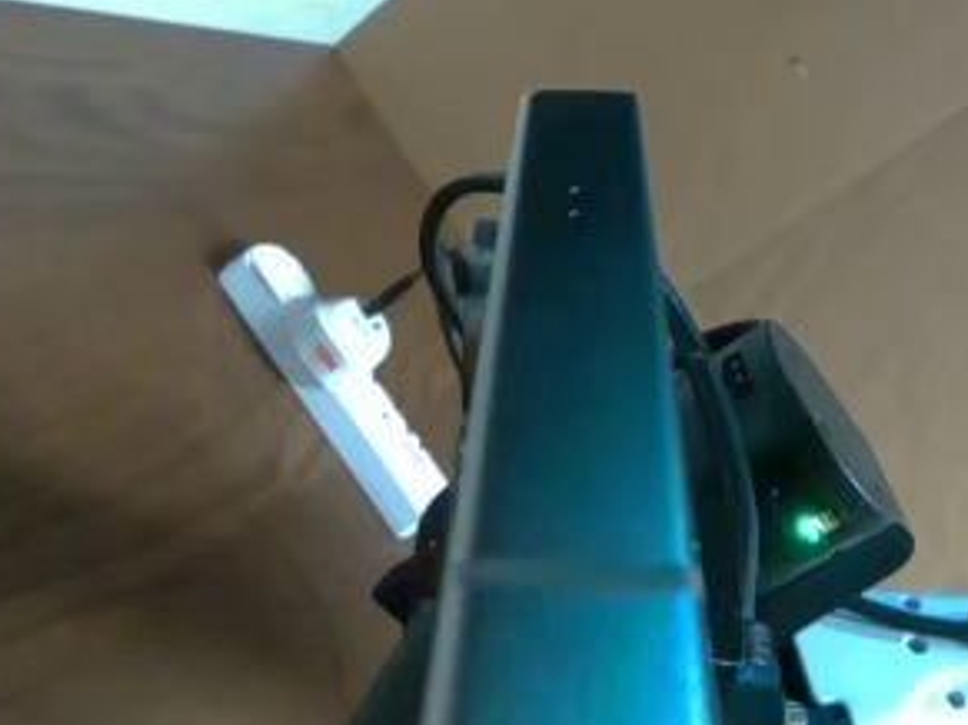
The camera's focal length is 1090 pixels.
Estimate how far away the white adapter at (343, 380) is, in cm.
67.7
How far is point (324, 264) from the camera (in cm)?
82.3
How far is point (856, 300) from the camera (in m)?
0.992
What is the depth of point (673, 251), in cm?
103.1
